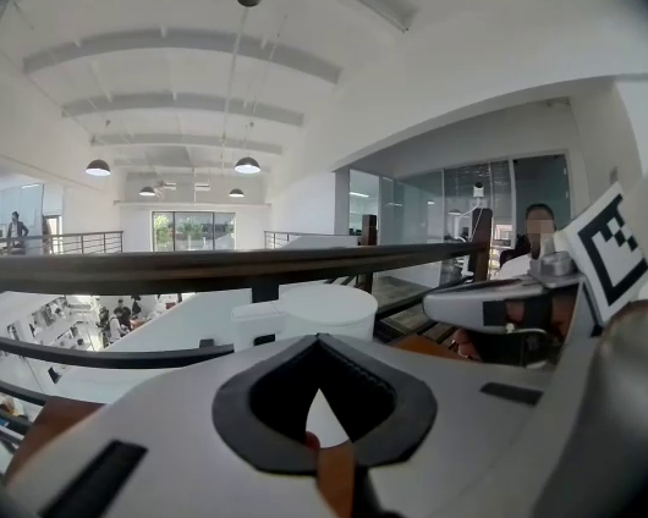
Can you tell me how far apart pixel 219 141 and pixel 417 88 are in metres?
4.894

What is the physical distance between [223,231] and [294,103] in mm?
4236

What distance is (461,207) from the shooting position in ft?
9.619

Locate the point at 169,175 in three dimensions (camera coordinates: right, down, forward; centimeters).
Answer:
(-496.9, -261.0, 441.1)

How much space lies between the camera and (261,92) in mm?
2605

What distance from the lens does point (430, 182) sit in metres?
3.394

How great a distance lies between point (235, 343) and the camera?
19.1cm

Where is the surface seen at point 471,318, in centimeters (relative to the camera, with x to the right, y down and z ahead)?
(11.4, 4.8, 12.1)

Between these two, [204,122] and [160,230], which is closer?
[204,122]

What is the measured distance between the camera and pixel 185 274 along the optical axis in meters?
0.286

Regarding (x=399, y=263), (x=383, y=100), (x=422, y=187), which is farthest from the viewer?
(x=422, y=187)

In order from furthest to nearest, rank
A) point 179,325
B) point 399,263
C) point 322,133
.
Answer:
point 322,133, point 179,325, point 399,263

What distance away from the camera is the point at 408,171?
3.567 m

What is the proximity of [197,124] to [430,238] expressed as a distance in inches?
237.48

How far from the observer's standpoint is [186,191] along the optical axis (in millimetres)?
4758

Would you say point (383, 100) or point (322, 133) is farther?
point (322, 133)

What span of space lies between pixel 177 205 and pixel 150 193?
0.983 meters

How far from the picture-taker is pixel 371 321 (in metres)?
0.220

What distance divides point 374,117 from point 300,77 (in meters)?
1.750

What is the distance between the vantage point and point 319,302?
250 millimetres

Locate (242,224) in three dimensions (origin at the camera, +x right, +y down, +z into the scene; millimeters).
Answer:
(-2655, -1115, 5597)

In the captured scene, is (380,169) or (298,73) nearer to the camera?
(298,73)

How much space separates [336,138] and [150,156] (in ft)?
18.263
